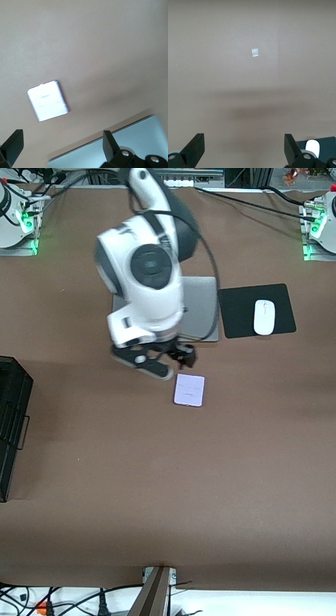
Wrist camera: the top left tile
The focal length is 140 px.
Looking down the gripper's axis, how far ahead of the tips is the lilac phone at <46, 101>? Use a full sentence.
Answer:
The forward distance from the fingertips along the gripper's axis to the lilac phone at <46, 101> is 171 millimeters.
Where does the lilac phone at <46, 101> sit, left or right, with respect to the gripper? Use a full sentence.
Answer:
Relative to the end effector, the lilac phone at <46, 101> falls on the left.
